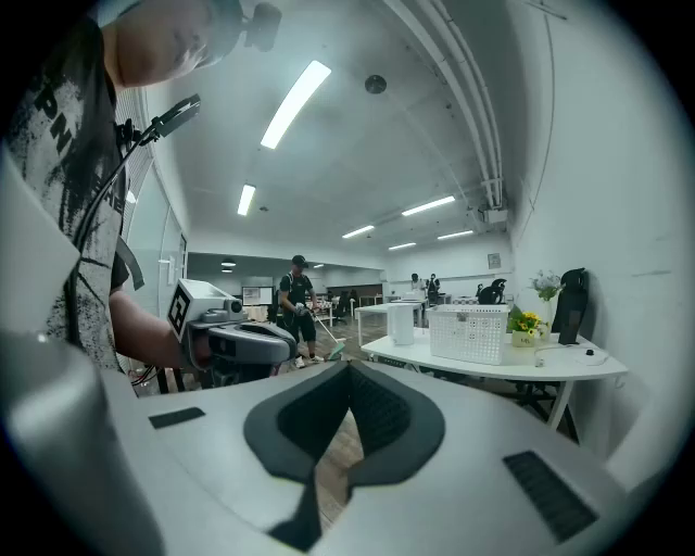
Depth estimate for the surface at x=216, y=248, please.

About 3.77 m.

Compare the depth of the surface at x=237, y=191 and the surface at x=261, y=152. Which is farther?

The surface at x=237, y=191 is further away.

Estimate how far from the lens the surface at x=409, y=358 is.

It's 0.70 m away.

Say which is nearer to the lens: the surface at x=470, y=252 or the surface at x=265, y=173.

The surface at x=265, y=173, I think.

Need depth of the surface at x=274, y=269 from the camera.

That's 5.54 m.

Can you measure the surface at x=265, y=173 to the surface at x=261, y=152?

About 0.64 m apart.

